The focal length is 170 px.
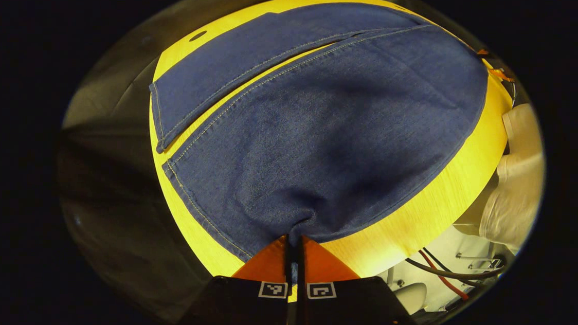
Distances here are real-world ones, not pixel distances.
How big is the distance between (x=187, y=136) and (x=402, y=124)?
0.755 feet

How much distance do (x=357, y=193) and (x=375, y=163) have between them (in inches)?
1.24

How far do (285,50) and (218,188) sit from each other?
0.193 meters

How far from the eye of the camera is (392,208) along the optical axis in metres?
0.112

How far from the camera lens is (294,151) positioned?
0.135 m

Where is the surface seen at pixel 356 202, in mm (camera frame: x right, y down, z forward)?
(54, 36, 121)

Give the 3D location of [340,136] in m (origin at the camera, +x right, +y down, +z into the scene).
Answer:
(0.042, -0.025, 0.129)

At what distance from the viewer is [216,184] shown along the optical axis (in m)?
0.149

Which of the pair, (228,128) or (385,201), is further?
(228,128)

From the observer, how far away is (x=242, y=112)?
0.149 metres

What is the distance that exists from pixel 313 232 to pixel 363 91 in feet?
0.492

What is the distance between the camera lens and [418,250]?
100 millimetres

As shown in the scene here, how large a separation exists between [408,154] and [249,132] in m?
0.143

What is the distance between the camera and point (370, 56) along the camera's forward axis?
0.417ft

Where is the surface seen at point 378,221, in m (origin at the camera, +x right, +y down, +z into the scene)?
(0.074, 0.055, 0.114)

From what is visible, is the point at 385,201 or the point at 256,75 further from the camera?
the point at 256,75

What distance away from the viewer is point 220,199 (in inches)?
5.80

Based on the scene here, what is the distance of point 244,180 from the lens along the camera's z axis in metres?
0.142

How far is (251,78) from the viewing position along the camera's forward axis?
162 mm

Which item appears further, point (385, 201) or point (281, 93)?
point (281, 93)
